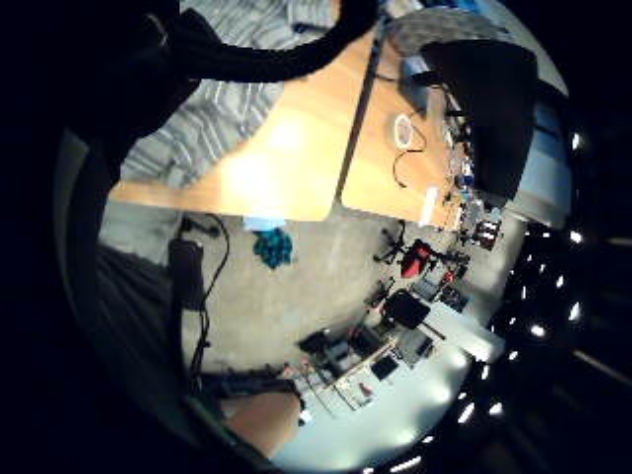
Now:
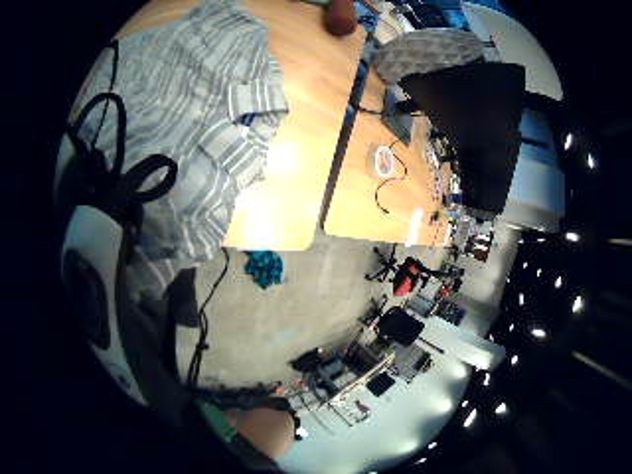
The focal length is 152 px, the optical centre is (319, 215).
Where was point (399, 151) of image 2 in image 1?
[417, 123]
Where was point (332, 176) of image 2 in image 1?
[351, 144]
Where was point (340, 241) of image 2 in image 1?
[351, 222]
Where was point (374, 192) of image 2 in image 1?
[391, 164]
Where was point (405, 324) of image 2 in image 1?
[410, 308]
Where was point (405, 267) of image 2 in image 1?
[414, 249]
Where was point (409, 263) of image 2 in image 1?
[418, 245]
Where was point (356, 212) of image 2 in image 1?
[374, 184]
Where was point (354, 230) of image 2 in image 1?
[371, 203]
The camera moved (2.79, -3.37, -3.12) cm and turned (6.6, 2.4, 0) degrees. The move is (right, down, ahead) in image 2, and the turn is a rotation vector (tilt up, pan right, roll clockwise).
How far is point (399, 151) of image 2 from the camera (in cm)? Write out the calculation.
Match in image 1: (417, 123)
Lens distortion: too large to triangulate
Depth ≈ 56.4 cm
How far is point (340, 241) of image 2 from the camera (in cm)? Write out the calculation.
Match in image 1: (351, 222)
Lens distortion: small
Corrected for the turn = (351, 222) rotated by (-6.6, -2.4, 0) degrees = (345, 240)
Disparity in x = 345 − 340 = 5 px, too small to triangulate
Depth ≈ 167.8 cm
